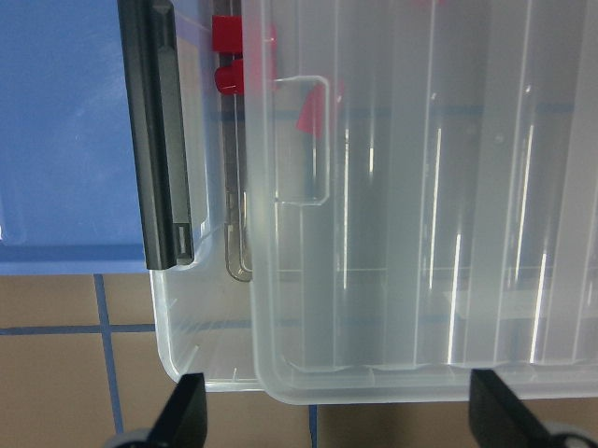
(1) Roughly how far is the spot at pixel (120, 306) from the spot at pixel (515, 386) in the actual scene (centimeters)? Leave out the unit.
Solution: 41.2
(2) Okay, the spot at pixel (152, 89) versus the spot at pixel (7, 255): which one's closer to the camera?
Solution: spot at pixel (152, 89)
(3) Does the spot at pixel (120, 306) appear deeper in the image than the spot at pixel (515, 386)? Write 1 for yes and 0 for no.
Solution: 1
